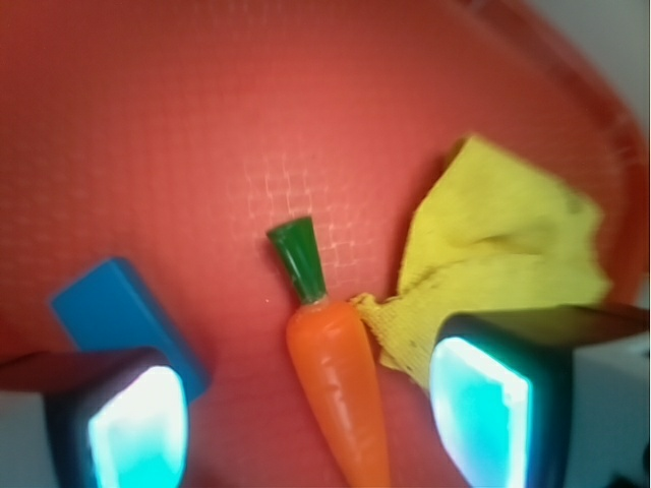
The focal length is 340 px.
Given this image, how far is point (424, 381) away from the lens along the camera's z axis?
0.129 m

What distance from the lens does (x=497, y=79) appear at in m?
0.169

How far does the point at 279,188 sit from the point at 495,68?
0.134 m

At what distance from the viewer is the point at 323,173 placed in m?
0.147

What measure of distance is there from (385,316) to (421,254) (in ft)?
0.102

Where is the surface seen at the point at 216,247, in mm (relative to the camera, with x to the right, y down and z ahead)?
(-38, -1, 136)

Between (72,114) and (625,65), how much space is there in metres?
0.284

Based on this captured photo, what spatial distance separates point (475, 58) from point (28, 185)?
217 millimetres

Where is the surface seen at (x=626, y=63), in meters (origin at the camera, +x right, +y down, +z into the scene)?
(0.179, -0.105, 0.163)

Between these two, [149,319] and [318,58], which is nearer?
[149,319]

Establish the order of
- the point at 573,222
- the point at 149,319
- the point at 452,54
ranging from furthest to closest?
the point at 452,54 → the point at 573,222 → the point at 149,319

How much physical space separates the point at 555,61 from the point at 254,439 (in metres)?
0.246

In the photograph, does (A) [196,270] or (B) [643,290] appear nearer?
(A) [196,270]

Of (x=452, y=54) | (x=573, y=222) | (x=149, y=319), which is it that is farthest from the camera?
(x=452, y=54)

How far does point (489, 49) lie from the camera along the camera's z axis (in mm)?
170

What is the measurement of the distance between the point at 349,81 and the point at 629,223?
170mm

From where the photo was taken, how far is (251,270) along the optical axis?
13.7 cm

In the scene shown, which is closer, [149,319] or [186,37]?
[149,319]

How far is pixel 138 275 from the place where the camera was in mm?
128

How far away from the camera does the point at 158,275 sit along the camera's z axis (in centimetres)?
13.1

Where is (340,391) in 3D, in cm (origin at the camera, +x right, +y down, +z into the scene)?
(1.1, 5.0, 11.7)

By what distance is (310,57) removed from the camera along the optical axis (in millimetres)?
152

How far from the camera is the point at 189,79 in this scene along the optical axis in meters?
0.142
